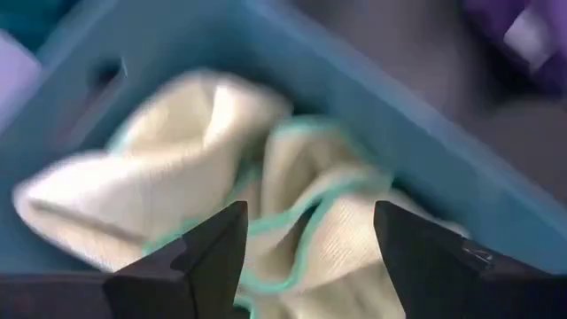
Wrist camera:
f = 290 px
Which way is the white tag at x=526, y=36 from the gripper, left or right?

Right

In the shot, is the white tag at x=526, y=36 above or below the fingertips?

Above

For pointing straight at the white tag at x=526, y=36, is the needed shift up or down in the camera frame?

Up

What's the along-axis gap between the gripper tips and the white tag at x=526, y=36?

~13.5 centimetres

